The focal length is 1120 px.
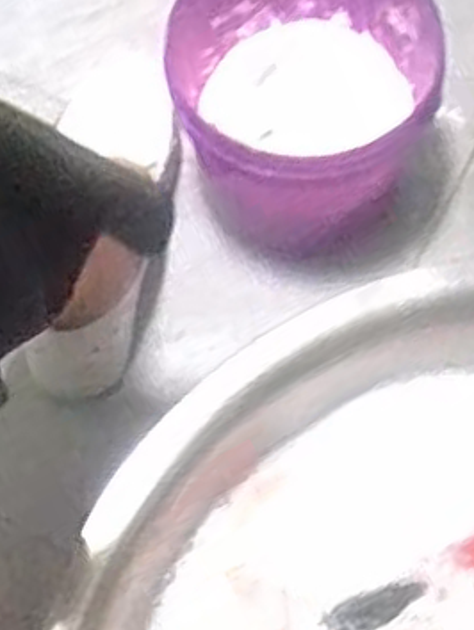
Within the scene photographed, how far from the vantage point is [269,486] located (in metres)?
0.689

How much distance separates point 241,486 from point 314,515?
4.8cm

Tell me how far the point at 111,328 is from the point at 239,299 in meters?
0.113

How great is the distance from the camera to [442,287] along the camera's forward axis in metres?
0.643

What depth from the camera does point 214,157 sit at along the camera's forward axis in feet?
2.303

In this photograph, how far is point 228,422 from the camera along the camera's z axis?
63.6 centimetres

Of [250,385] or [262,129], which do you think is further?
[262,129]

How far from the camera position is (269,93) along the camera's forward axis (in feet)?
2.597

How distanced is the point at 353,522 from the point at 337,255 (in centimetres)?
23.2

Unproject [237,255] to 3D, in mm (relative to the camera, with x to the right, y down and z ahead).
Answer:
(1, -46, 853)

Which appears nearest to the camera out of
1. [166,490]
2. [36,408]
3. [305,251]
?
[166,490]

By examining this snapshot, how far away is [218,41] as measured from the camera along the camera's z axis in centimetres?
79.6

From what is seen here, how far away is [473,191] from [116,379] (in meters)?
0.303

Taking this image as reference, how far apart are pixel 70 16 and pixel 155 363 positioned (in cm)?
31.6

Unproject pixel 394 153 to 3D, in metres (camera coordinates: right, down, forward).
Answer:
(0.099, -0.102, 0.704)

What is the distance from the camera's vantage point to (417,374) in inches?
27.53

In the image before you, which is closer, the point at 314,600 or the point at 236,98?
the point at 314,600

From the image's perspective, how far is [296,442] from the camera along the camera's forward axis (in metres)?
0.696

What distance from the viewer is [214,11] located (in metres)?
0.757

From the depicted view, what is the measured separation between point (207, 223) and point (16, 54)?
21.4 centimetres

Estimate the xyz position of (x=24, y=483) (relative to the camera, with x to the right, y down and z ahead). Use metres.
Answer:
(-0.142, 0.112, 0.747)

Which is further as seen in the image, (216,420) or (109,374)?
(109,374)

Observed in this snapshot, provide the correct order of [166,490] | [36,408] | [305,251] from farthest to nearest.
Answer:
[305,251], [36,408], [166,490]
